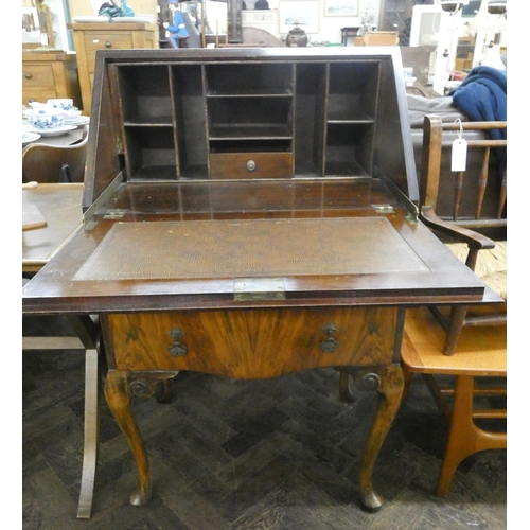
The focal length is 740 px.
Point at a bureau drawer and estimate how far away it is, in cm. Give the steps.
Location: (251, 339)
Endpoints: (107, 343), (393, 337)
Size in pixels = √((393 - 107)² + (343 - 337)²) = 286 px
Real size ≈ 68.7 cm
Distance = focal length × real size / size in pixels = 740 × 68.7 / 286 = 177.8 cm
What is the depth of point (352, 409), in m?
2.51
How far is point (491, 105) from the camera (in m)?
2.44
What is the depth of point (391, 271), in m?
1.66
